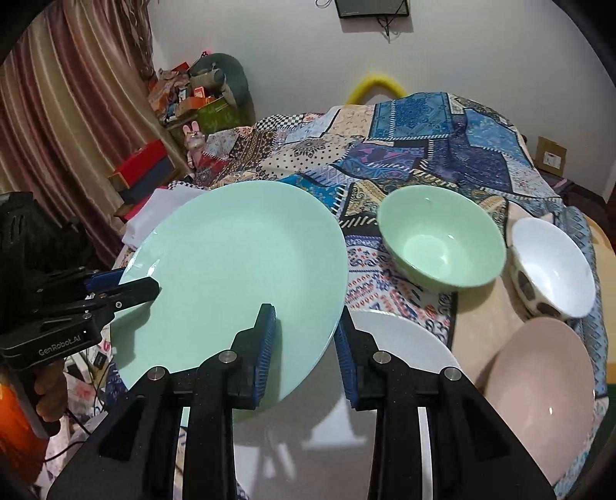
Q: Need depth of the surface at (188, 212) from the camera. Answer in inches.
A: 7.3
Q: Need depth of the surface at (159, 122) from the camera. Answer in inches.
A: 51.3
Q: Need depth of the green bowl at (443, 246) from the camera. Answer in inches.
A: 9.7
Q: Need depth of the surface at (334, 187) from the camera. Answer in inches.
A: 14.4
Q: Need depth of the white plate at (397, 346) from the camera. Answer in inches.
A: 6.8
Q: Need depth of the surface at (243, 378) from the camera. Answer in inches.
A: 2.8
